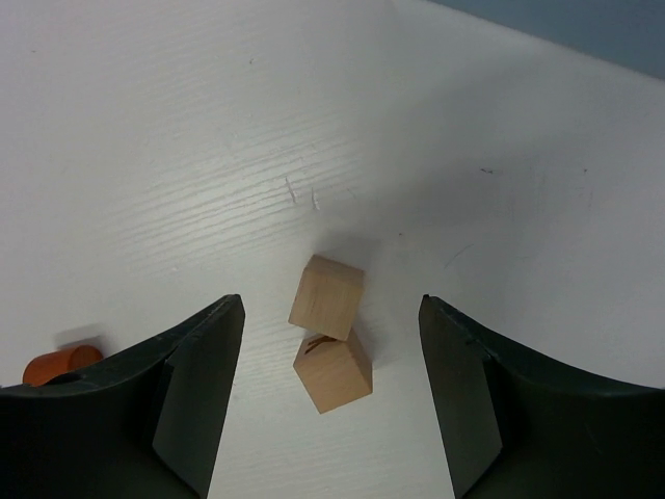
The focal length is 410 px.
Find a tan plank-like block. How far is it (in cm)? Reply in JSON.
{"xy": [328, 295], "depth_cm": 19.3}
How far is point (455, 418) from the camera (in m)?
0.104
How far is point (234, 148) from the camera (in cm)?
21.1
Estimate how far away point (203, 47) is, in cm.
20.2
